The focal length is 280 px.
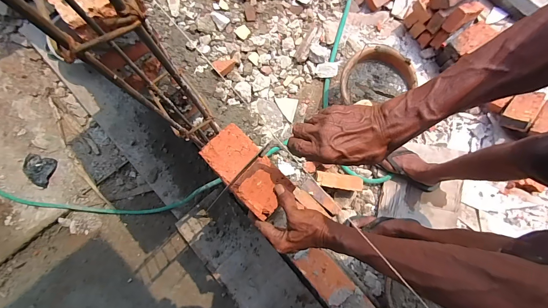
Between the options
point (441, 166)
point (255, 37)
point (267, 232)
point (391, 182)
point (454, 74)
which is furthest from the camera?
point (255, 37)

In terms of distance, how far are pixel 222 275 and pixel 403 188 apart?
918 millimetres

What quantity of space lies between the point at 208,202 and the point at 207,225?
0.118m

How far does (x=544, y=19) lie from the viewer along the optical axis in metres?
0.254

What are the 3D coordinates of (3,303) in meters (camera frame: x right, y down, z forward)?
(-1.305, 0.721, 1.342)

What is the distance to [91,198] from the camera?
144.5 cm

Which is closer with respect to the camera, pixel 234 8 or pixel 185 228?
pixel 234 8

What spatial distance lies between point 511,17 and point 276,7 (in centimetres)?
98.7

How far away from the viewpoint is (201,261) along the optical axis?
1.418 metres

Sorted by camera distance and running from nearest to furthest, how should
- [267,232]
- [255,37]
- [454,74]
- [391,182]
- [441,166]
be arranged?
[454,74] < [267,232] < [441,166] < [391,182] < [255,37]

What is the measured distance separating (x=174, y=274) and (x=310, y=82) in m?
1.139

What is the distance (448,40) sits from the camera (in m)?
1.008

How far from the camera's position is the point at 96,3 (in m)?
0.288

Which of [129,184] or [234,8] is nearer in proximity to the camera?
[234,8]

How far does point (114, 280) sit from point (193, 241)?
44.5 centimetres

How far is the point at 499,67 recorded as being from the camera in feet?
0.897

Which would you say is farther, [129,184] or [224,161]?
[129,184]

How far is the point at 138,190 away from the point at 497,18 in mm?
1858

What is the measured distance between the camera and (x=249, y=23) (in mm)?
1169

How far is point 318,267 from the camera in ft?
2.369

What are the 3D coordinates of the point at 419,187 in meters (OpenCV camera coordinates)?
(0.538, 0.123, 1.028)

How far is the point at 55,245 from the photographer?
141.9 centimetres

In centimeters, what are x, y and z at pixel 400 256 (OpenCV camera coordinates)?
(15.4, 12.5, 33.8)
